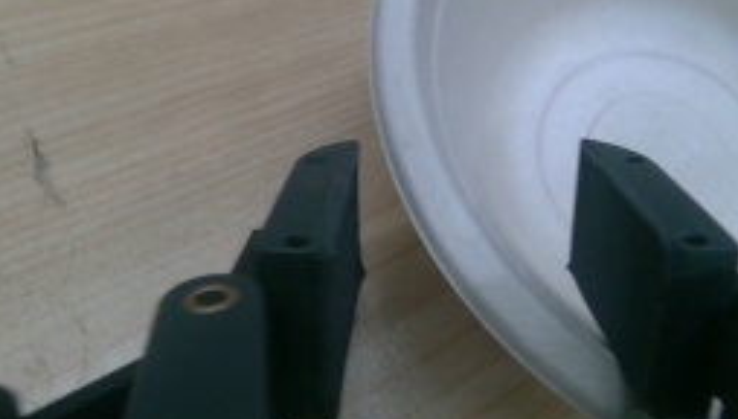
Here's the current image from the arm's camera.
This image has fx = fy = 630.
How far is the bowl at (722, 71) from me, looking through this camera, in centimeters? Answer in JSON.
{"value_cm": 16}

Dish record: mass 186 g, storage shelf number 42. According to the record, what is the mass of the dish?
186 g

What is the depth value of the point at (402, 376), in centimeters? Answer in JSON.
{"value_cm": 13}

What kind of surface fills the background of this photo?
A light wood-grain surface

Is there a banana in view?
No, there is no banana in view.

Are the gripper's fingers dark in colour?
Yes, the gripper's fingers are dark.

How far do you reckon the point at (59, 94) is from the point at (692, 65), in centimeters? Answer in JSON.
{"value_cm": 16}

